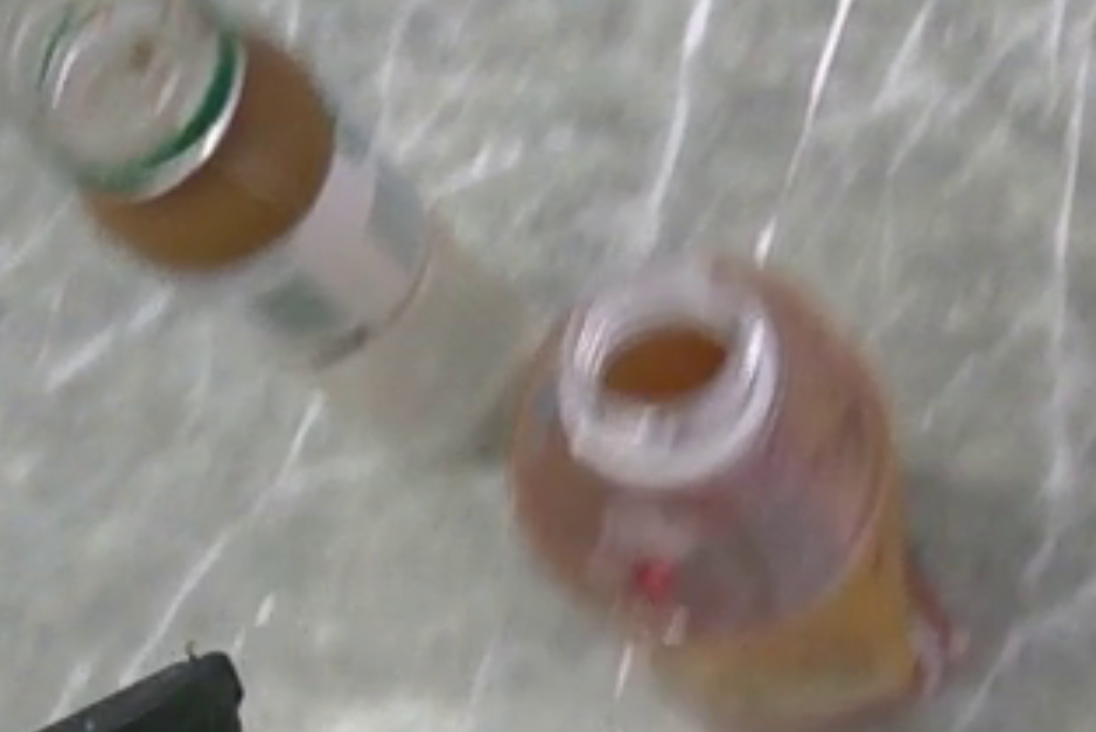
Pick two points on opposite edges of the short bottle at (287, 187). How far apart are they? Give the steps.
True size ≈ 4.0 cm
Edges: (211, 288), (338, 121)
Apparent size = √((338 − 211)² + (288 − 121)²) = 210 px
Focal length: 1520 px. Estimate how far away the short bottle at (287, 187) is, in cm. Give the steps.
Depth = focal length × true size / apparent size = 1520 × 4.0 / 210 = 29.0 cm
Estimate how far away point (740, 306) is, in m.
0.22
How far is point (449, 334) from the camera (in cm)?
35.6
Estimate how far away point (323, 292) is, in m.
0.31
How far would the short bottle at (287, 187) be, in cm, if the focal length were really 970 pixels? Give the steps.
Depth = focal length × true size / apparent size = 970 × 4.0 / 210 = 18.5 cm
